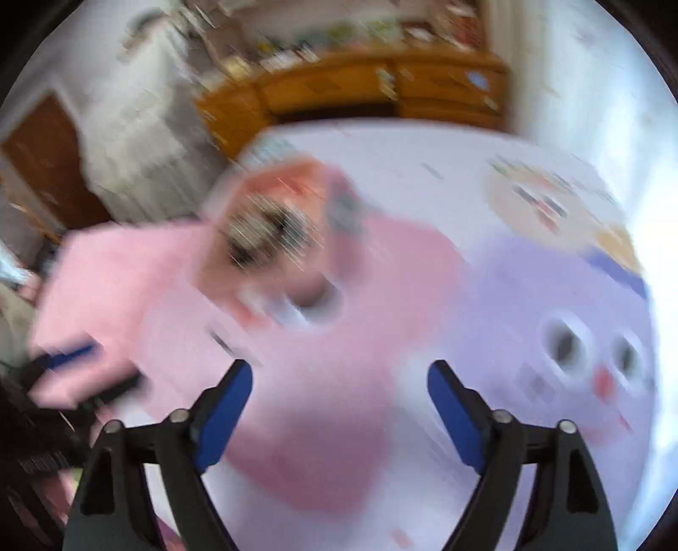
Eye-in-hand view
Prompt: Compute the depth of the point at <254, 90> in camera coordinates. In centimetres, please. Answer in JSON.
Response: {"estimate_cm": 71.4}

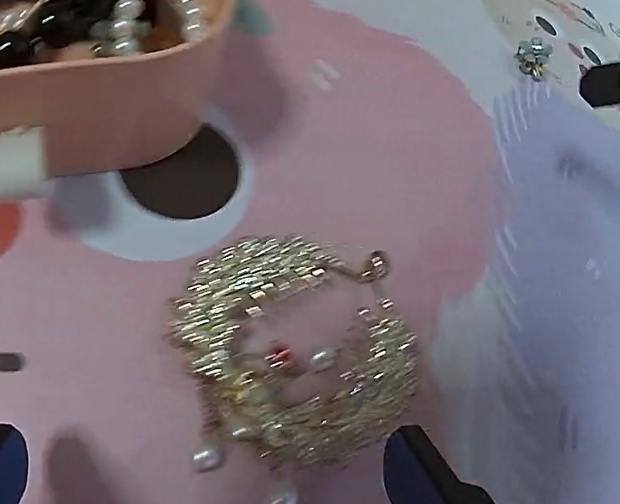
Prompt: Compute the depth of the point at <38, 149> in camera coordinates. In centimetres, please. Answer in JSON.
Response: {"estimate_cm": 11.9}

